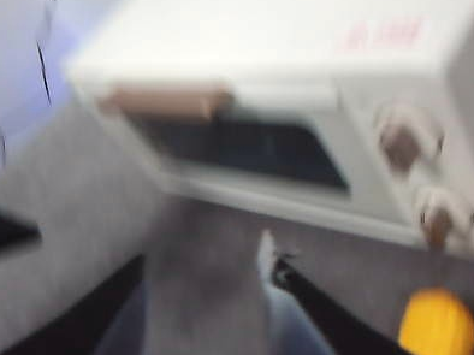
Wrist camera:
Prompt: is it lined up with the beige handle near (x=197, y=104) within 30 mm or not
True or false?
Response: True

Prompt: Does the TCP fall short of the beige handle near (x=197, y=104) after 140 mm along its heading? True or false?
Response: True

